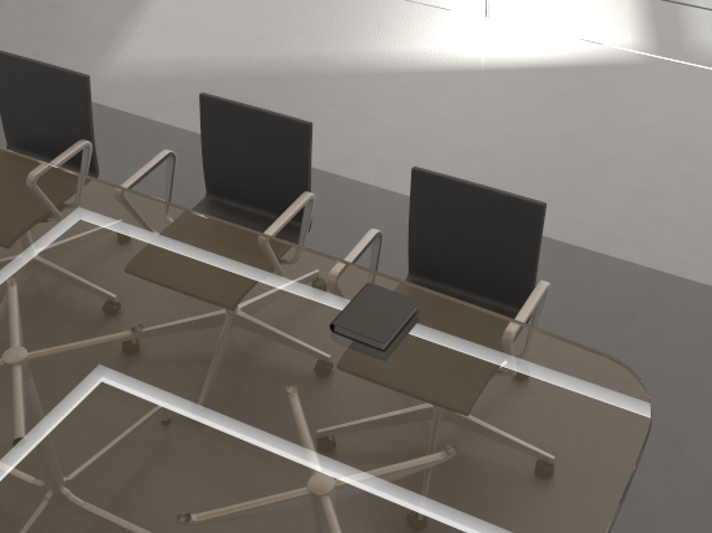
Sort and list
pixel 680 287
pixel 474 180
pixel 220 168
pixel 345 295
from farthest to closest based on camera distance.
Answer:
pixel 474 180, pixel 680 287, pixel 220 168, pixel 345 295

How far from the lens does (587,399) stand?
2.74 metres

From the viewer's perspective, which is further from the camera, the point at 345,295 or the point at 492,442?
the point at 345,295

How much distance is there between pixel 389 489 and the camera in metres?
2.57

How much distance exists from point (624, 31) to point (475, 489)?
11.2ft

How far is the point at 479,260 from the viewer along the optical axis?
11.2ft

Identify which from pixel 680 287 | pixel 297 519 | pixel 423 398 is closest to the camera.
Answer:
pixel 297 519

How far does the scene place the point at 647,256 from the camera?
4.25 m

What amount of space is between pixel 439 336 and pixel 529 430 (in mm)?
380

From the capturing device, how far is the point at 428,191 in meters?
3.38

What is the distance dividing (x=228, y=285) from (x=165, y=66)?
2638mm

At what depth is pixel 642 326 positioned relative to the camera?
3955 mm

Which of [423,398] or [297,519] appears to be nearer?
[297,519]

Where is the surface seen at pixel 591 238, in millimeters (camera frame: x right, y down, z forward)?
(896, -106, 4348)

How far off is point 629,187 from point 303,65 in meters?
1.72

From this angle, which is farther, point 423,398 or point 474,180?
point 474,180

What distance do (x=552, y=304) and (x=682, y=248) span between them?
0.60 metres

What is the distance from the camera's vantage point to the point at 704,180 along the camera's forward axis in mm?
4599

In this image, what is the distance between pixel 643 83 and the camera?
204 inches

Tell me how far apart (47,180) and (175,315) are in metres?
0.79

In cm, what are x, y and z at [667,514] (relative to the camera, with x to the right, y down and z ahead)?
(90, 72, 335)

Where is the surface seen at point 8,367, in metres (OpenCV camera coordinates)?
(-0.86, 0.25, 2.93)

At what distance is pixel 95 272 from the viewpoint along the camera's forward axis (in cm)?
320
